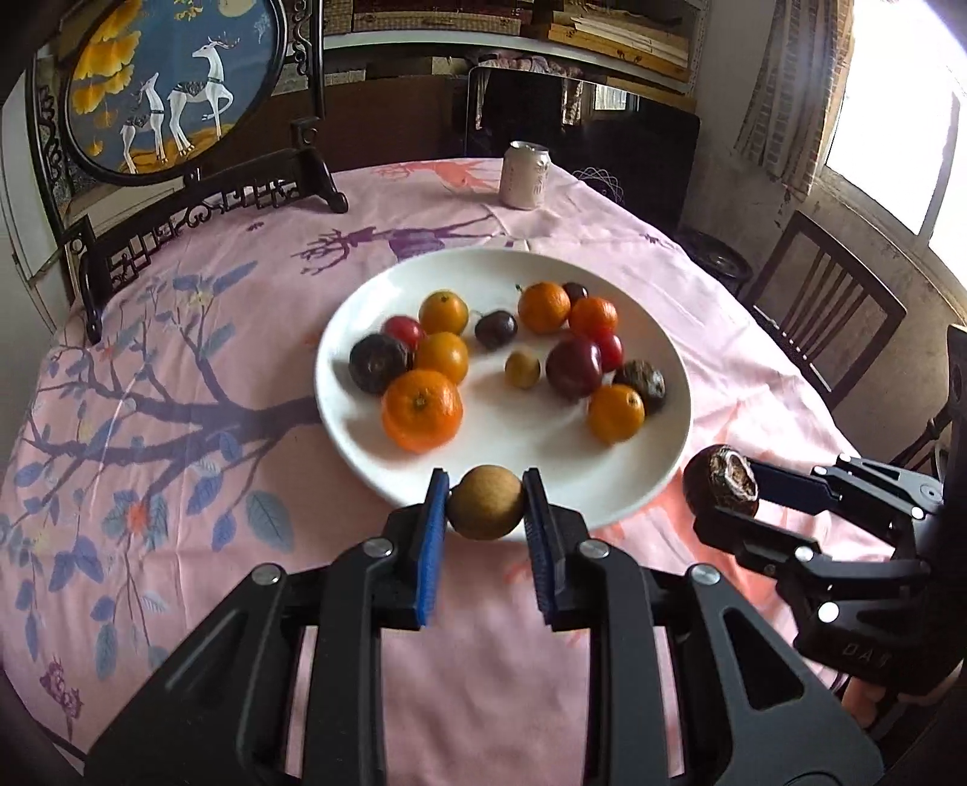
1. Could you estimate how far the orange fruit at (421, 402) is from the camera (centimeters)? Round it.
19 cm.
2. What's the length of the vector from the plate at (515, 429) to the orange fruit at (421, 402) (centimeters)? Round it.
7 cm.
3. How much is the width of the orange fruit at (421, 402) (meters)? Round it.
0.04 m.
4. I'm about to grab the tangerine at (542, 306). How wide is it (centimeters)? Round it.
4 cm.
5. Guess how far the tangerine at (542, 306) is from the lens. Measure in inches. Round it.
11 in.
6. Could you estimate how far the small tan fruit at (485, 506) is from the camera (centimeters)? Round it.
11 cm.
